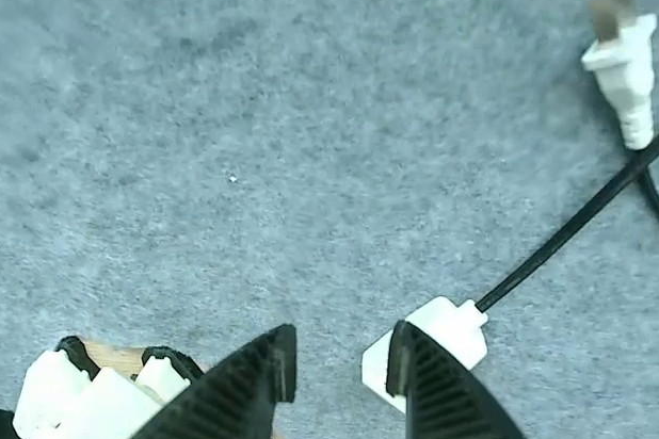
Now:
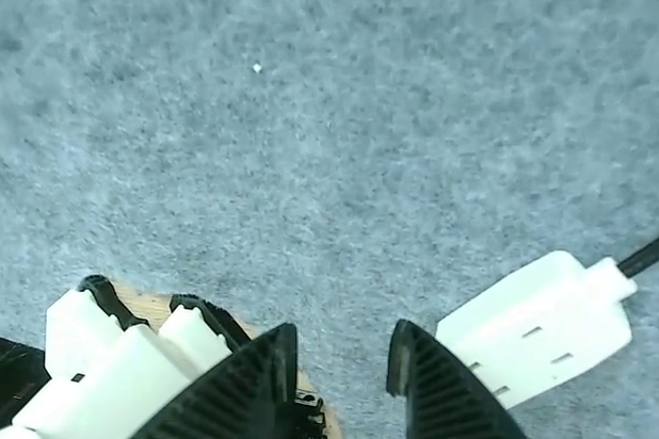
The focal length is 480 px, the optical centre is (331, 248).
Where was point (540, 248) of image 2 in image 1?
[428, 295]
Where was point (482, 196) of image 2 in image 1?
[389, 263]
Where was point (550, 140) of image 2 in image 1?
[429, 227]
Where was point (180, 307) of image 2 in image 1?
[152, 358]
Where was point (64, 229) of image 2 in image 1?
[46, 298]
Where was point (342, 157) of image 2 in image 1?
[293, 238]
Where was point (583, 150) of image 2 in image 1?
[449, 234]
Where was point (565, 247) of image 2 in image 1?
[444, 294]
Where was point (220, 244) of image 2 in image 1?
[192, 304]
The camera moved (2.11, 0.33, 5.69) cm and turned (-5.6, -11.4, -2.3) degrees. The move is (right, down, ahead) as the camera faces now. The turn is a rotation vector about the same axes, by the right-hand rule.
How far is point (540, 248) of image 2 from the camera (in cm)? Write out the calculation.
In image 1: (428, 295)
Lens distortion: small
With the camera's turn undone = (428, 295) rotated by (5.6, 11.4, 2.3) degrees = (531, 255)
Parallax in x = 531 - 540 = -9 px, too small to triangulate
Depth by eye ~ 14.0 cm
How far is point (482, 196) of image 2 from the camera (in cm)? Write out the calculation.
In image 1: (389, 263)
Lens distortion: small
With the camera's turn undone = (389, 263) rotated by (5.6, 11.4, 2.3) degrees = (490, 220)
Parallax in y = 220 - 196 = 24 px
Pixels from centre = 220 - 248 = -28 px
Depth = (focal length * move down - pixels from centre * move ahead) / parallax = (480 * 0.33 - (-28) * 5.69) / 24 = (158.4 - (-159.32)) / 24 = 317.72 / 24 = 13.2 cm
